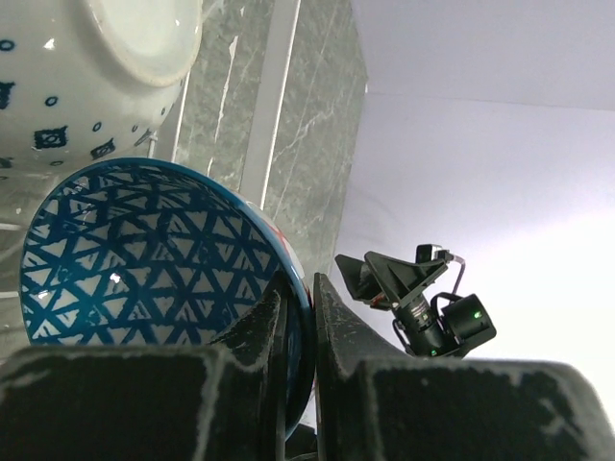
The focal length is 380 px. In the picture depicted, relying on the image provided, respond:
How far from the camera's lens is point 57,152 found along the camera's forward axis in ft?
0.374

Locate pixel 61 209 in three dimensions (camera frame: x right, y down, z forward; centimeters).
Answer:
(-10.2, -1.0, 15.4)

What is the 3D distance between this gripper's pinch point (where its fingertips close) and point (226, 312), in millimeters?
47

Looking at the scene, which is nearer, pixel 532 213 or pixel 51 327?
pixel 51 327

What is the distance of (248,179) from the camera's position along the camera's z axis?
18.2cm

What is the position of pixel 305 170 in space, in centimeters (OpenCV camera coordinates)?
(-0.3, -9.7, 58.7)

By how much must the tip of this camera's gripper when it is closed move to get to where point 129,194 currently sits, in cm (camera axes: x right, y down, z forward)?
(-7.5, -3.5, 0.6)

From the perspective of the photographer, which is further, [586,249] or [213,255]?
[586,249]

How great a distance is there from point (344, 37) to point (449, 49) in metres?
0.227

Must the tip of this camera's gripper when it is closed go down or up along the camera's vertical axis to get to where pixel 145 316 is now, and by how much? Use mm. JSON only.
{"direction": "down", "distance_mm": 21}

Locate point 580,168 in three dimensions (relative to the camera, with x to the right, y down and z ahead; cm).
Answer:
(60.8, -14.3, 82.5)

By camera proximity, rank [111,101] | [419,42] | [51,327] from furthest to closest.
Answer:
[419,42] > [51,327] > [111,101]

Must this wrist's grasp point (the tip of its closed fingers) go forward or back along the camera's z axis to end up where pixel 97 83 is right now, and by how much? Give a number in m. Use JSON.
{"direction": "back", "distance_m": 0.045}

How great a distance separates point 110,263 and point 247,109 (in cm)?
25.0

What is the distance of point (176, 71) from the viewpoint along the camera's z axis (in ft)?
0.397

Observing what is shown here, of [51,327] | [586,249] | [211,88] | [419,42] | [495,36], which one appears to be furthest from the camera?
[586,249]

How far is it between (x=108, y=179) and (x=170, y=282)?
5.6cm

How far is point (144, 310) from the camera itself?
17.8cm

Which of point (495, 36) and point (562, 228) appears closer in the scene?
point (495, 36)

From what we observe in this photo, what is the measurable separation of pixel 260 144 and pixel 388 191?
78.3cm

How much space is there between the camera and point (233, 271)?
0.552ft

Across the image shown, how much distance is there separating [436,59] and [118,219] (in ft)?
2.624

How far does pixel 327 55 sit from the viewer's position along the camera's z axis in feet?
1.954

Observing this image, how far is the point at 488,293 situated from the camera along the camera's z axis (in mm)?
846

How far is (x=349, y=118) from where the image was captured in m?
0.818

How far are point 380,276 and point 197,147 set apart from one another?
313 mm

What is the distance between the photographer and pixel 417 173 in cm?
91.7
